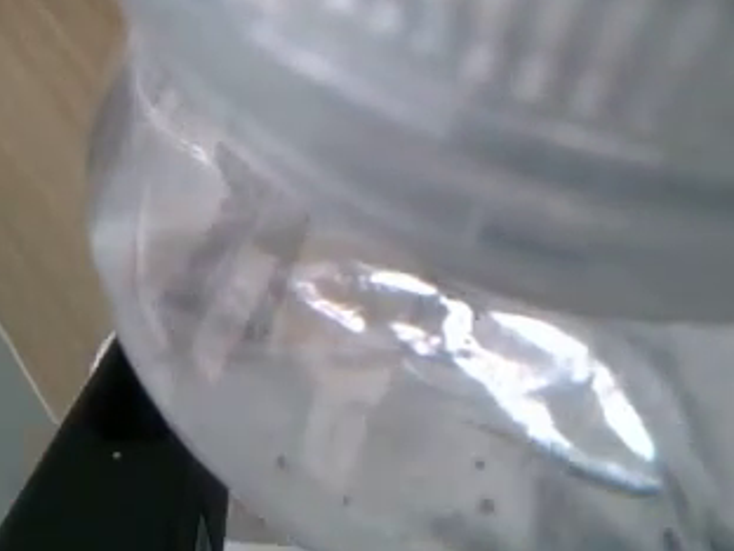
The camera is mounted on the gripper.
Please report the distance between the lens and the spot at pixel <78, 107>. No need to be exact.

Around 0.47 metres.

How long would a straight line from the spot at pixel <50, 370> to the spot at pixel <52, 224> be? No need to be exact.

roughly 0.09 metres

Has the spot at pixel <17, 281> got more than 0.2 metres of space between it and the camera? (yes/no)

yes

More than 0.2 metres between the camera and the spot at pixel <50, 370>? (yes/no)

yes

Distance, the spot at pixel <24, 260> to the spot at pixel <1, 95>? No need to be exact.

Approximately 0.13 metres.

